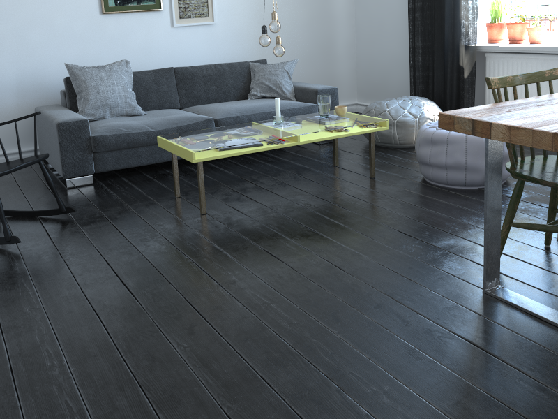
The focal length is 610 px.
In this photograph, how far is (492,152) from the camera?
7.73 ft

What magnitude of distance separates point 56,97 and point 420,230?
346 cm

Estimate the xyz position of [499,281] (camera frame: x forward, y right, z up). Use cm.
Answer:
(255, 88, -28)

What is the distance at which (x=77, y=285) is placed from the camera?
2752mm

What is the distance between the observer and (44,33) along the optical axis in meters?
4.98

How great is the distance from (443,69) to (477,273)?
3151 millimetres

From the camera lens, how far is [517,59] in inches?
193

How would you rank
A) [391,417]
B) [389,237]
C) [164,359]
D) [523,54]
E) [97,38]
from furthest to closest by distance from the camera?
1. [97,38]
2. [523,54]
3. [389,237]
4. [164,359]
5. [391,417]

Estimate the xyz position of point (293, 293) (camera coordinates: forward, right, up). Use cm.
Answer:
(259, 6, -34)

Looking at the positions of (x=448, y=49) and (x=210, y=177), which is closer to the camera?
(x=210, y=177)

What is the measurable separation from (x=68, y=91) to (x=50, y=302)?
273 cm

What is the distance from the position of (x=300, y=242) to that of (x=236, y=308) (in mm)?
731

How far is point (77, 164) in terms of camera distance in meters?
4.28

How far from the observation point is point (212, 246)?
3125mm

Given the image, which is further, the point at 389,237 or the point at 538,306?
the point at 389,237

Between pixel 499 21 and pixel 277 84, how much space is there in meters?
1.99

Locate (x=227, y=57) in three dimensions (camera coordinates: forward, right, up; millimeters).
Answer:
(5873, -507, 1480)

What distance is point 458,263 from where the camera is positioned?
9.22ft

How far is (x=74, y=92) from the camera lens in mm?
4865

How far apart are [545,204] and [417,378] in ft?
6.31

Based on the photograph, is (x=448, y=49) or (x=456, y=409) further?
(x=448, y=49)

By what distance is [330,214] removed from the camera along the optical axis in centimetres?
353

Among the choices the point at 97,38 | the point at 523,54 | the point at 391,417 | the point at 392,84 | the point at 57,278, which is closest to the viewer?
the point at 391,417
